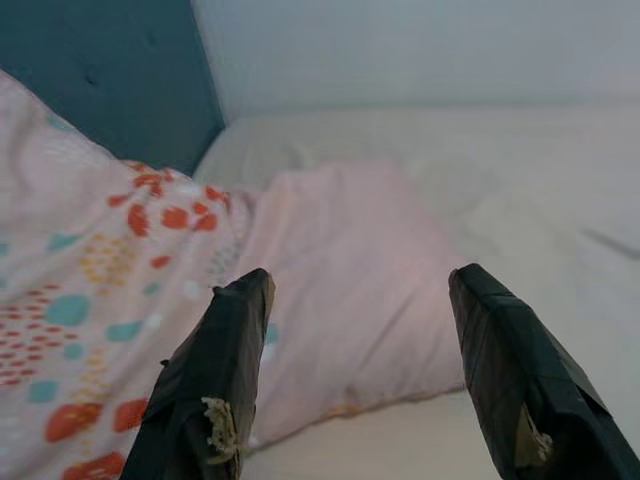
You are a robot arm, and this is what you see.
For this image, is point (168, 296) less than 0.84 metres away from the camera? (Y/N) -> Y
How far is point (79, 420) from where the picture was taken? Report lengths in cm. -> 27.8 centimetres
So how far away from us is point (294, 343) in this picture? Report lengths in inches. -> 15.0 inches
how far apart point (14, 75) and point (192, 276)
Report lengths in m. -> 0.303 metres
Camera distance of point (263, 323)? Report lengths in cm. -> 9.7 centimetres
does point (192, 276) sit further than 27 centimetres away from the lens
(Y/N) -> Y
